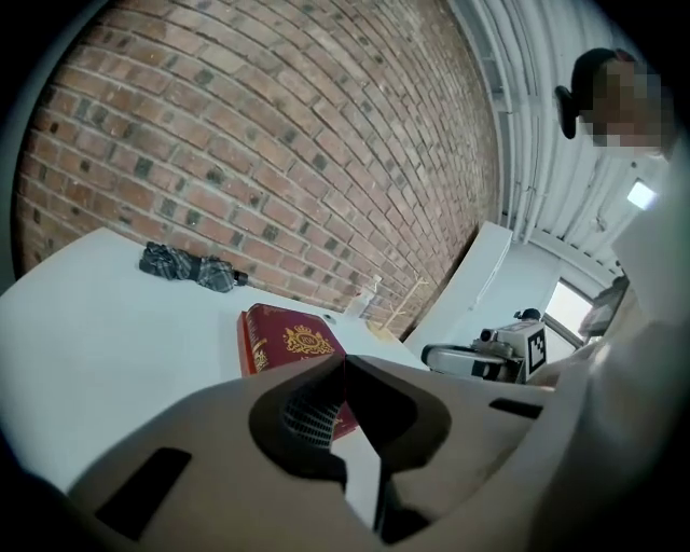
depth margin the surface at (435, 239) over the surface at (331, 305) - 20cm
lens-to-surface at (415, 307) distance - 122cm
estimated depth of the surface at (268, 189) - 36cm
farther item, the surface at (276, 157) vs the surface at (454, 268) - the surface at (454, 268)
